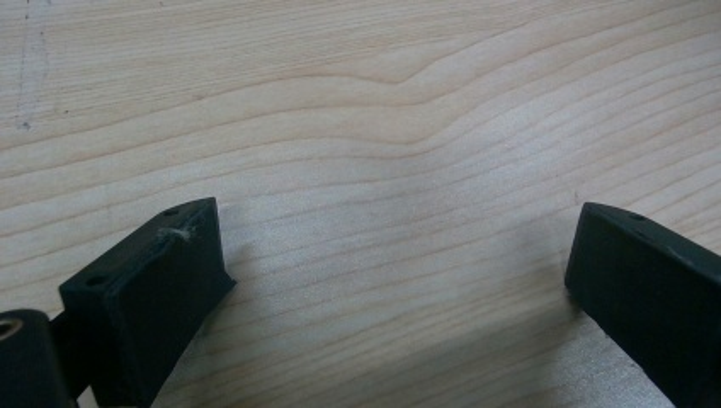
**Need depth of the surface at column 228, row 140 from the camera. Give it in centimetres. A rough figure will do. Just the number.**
12

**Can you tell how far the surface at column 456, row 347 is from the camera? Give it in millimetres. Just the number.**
93

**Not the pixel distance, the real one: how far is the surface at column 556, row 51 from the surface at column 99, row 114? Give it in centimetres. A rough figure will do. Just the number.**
16

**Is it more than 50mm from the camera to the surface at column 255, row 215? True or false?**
true

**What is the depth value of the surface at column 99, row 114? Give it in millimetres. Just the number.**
122

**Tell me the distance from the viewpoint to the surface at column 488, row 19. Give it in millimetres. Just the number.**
142

